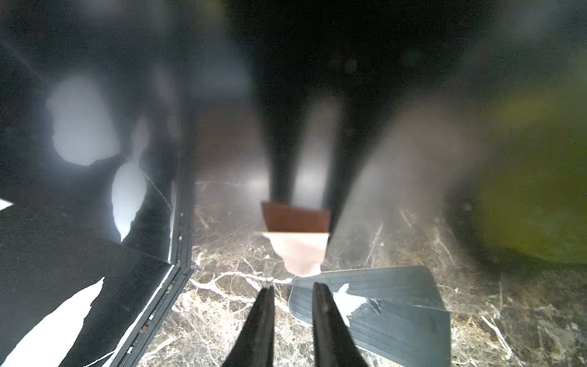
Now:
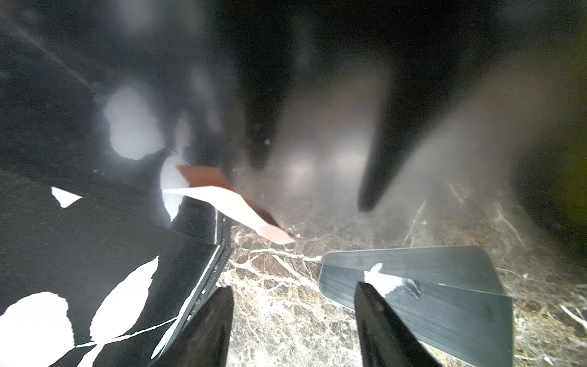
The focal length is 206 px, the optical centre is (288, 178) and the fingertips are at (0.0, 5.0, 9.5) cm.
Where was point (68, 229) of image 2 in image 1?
out of view
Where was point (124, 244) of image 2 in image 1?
[62, 265]
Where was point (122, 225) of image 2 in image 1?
[62, 241]
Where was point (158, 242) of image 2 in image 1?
[105, 261]
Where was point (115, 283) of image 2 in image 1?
[42, 315]
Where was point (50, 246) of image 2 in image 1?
out of view
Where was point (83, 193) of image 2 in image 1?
[16, 200]
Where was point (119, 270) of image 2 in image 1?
[53, 296]
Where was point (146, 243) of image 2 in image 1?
[90, 262]
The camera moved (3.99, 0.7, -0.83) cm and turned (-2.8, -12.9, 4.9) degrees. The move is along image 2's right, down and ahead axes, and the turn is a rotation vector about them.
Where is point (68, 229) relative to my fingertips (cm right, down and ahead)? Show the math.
Same point in image 1: out of view, so can't triangulate
Estimated depth ≈ 19.1 cm
Right of the camera ≈ -20.4 cm
Down from the camera ≈ 4.4 cm
Offset = (right, down, depth) - fingertips = (-20.4, 4.4, 19.1) - (0.0, 5.0, 9.5) = (-20.4, -0.6, 9.6) cm
Is that point where the fingertips would close? no
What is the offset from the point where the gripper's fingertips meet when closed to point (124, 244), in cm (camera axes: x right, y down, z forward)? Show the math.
Same point in image 1: (62, 265)
Lens distortion: small
Corrected for the turn = (62, 265) rotated by (2.8, 12.9, -4.9) degrees = (154, 253)
Parallax in x = 154 - 124 = 30 px
Pixels from centre = 154 - 288 = -134 px
Depth = (focal length · move right - pixels from centre · move ahead) / parallax = (206 · 3.99 - (-134) · (-0.83)) / 30 = (821.94 - 111.22) / 30 = 710.72 / 30 = 23.7 cm
Right of the camera ≈ -18.9 cm
Down from the camera ≈ 7.1 cm
Offset = (right, down, depth) - fingertips = (-18.9, 7.1, 23.7) - (0.0, 5.0, 9.5) = (-18.9, 2.1, 14.2) cm
Is that point where the fingertips would close? no
